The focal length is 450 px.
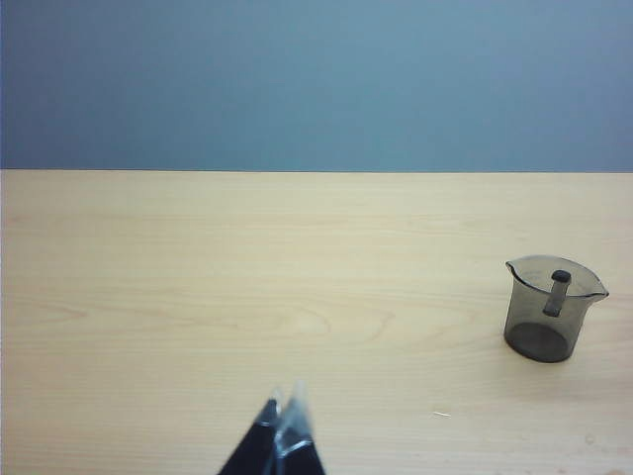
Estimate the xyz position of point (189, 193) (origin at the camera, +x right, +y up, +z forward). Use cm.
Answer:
(-19.4, 6.5, 64.3)

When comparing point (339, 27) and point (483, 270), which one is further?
point (339, 27)

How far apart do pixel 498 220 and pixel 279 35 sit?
39.0 centimetres

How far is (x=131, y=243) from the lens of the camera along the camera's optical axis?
506mm

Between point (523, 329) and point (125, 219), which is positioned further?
point (125, 219)

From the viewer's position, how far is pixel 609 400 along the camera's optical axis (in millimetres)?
302

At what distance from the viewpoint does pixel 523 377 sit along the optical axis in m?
0.321

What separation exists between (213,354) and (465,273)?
0.252m

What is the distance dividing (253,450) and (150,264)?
1.378 ft

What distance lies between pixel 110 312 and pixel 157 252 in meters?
0.105

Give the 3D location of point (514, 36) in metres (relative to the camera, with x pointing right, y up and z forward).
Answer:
(0.262, 0.280, 0.623)

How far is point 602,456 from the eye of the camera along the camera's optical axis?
264 millimetres

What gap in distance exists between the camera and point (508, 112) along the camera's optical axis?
0.671m

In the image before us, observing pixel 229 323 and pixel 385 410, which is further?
pixel 229 323

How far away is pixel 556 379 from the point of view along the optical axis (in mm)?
319

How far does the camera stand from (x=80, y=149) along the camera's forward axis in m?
0.718

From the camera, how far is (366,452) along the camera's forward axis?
268 mm
